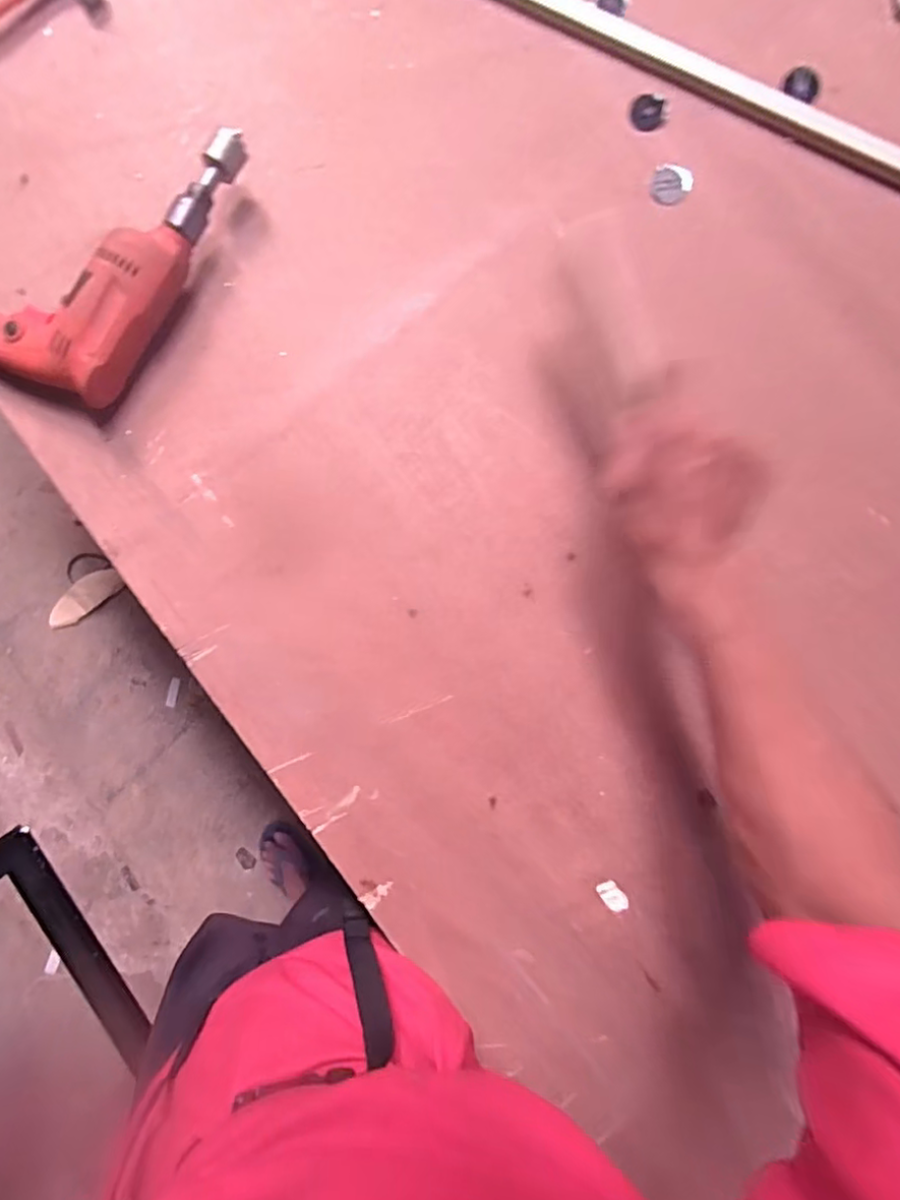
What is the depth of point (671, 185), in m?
0.54
